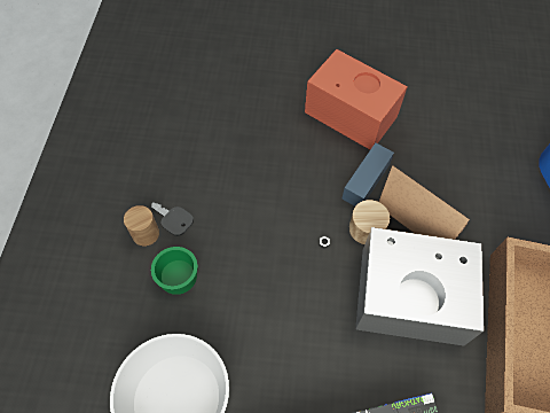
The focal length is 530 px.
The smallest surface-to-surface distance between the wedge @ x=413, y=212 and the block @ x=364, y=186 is 1.3cm.
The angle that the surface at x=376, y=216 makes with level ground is 0 deg.
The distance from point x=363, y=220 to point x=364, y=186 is 4.0cm.
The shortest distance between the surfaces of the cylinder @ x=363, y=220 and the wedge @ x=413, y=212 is 1.0cm.
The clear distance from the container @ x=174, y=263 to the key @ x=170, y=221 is 2.4cm.
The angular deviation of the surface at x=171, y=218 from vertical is 89 deg.
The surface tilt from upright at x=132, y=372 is 14 deg.
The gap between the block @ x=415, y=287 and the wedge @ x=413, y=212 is 0.8cm.
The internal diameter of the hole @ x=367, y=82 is 2.8cm.
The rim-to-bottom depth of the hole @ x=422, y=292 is 2.1cm.
